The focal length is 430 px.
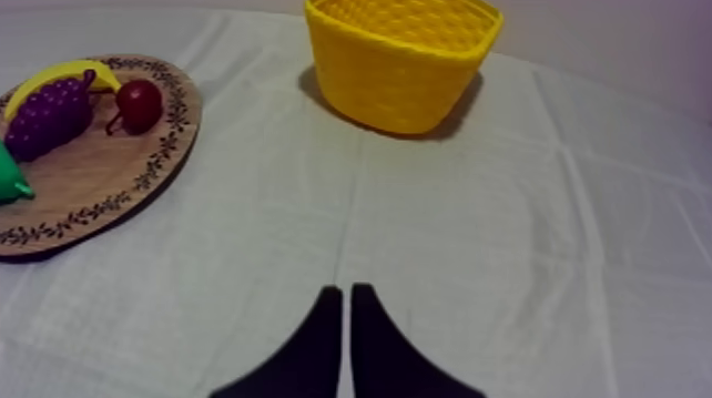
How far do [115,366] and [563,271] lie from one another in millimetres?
350

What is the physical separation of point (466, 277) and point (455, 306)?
29 mm

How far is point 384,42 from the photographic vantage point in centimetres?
34.2

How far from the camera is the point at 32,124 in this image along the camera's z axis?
12.69 inches

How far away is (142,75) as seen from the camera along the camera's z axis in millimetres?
436

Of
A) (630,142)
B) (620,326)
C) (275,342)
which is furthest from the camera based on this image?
(630,142)

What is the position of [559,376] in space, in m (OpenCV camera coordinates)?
(0.145, 0.128, 0.266)

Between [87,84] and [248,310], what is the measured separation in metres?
0.299

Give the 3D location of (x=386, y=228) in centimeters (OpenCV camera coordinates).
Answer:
(2.4, 2.4, 34.3)

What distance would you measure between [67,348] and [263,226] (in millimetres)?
176

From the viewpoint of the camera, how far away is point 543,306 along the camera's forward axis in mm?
308

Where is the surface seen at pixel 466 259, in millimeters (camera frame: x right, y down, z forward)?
(87, 48, 331)

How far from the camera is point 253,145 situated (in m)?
0.391

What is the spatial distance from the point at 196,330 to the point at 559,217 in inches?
12.92

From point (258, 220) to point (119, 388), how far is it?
167 mm

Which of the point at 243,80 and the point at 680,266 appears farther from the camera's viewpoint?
the point at 243,80

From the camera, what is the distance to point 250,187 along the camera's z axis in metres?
0.354

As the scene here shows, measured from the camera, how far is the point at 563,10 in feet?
1.803

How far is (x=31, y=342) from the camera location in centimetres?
22.5

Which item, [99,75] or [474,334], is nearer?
[474,334]

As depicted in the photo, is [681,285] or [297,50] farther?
[297,50]

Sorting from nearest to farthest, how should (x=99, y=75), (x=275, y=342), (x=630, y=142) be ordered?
(x=275, y=342), (x=99, y=75), (x=630, y=142)

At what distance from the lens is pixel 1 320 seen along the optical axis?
0.229m
